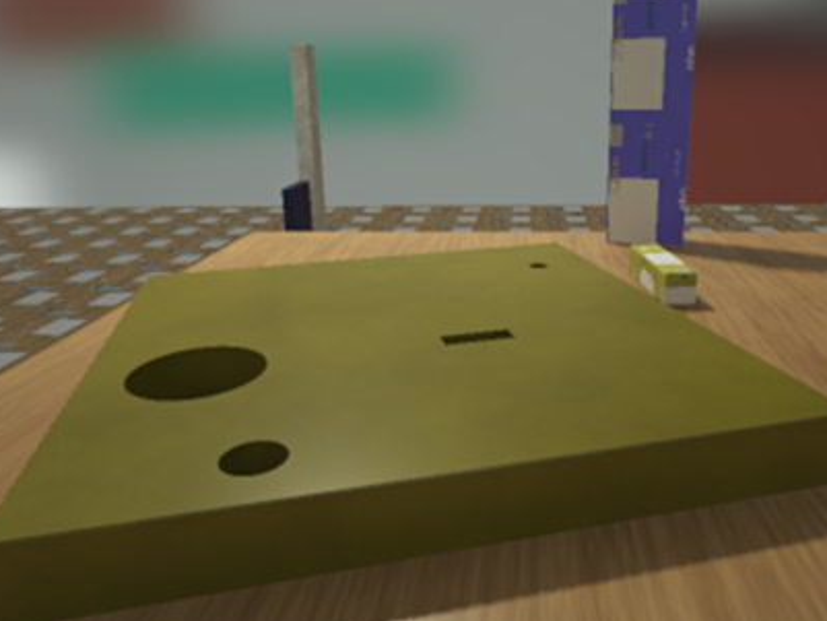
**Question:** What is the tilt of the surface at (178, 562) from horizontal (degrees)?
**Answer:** 90

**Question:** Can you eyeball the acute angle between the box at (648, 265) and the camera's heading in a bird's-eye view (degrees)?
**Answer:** 2

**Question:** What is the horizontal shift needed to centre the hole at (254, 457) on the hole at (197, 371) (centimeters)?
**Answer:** 6.3

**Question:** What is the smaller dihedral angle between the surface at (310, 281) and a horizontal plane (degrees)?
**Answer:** 0

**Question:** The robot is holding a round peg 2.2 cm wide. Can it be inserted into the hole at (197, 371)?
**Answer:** Yes.

